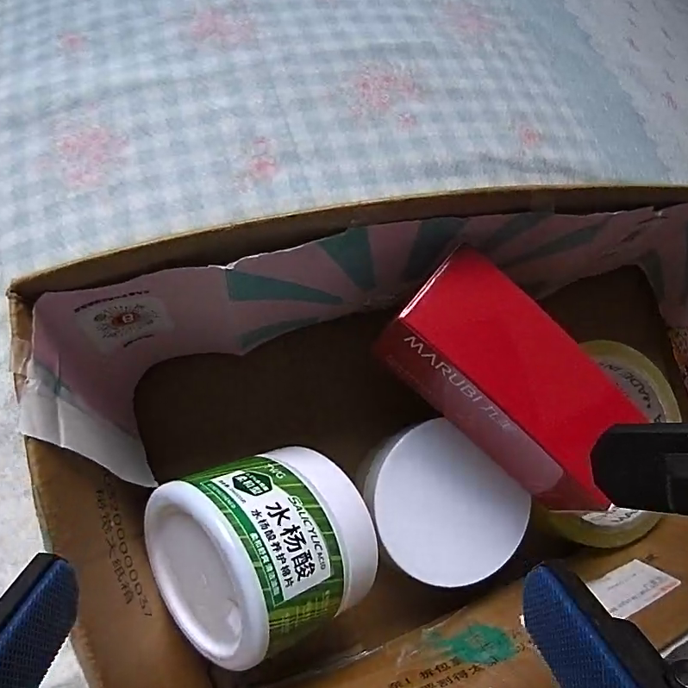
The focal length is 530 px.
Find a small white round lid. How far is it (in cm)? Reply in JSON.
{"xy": [448, 510], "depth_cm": 20.0}
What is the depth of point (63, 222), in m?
0.24
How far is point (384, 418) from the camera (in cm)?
24.0
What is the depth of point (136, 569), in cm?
18.1
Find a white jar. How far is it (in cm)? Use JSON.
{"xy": [261, 546], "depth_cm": 15.2}
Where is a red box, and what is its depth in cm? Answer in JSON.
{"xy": [472, 340], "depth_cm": 16.8}
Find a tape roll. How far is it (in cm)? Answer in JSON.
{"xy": [611, 527], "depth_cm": 20.9}
